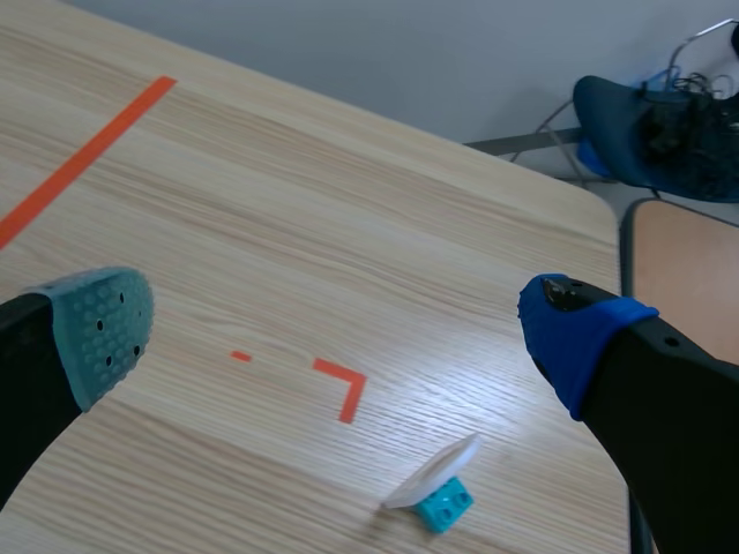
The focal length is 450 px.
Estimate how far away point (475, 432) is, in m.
0.354
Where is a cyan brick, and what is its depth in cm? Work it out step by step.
Location: (448, 503)
Endpoints: (423, 523), (467, 491)
Size in the image = √((467 − 423)² + (523 − 491)²) = 54 px
Real size ≈ 3.6 cm
Distance = focal length × real size / size in the image = 450 × 3.6 / 54 = 30.0 cm
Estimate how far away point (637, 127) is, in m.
1.263
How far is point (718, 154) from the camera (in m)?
1.145
